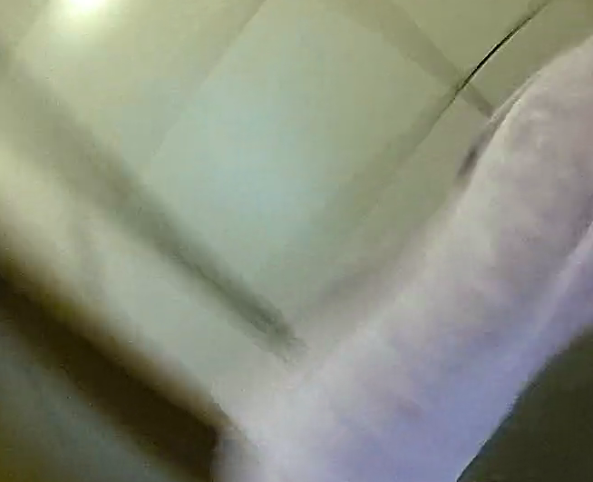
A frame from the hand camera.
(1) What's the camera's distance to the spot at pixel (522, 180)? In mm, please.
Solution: That's 528mm.
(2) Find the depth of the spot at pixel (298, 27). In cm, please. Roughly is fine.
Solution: The depth is 193cm.
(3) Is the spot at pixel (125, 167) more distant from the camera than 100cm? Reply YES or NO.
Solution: YES
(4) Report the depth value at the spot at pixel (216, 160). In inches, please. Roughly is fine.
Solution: It's roughly 77in from the lens.
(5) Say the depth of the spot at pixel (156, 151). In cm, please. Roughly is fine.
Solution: Somewhere near 197cm.
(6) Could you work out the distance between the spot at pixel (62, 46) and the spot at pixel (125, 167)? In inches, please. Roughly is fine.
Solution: Just about 18in.
